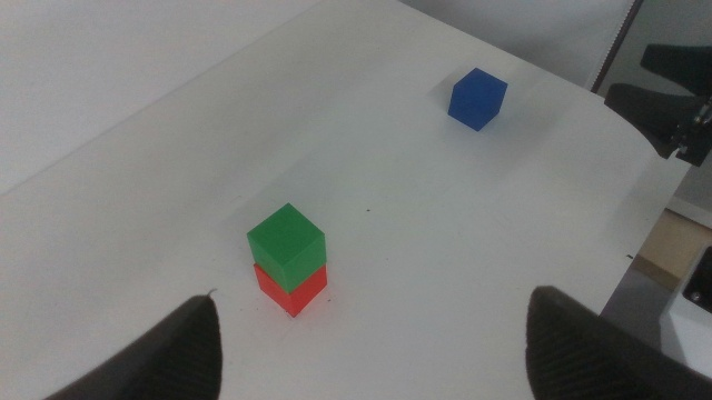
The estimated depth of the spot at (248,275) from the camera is 54.0 cm.
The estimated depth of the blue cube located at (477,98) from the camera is 62.6 cm.
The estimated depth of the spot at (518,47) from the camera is 89.7 cm.
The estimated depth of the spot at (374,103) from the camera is 69.0 cm.
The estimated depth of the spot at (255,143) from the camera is 65.3 cm.
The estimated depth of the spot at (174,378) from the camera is 9.3 cm.
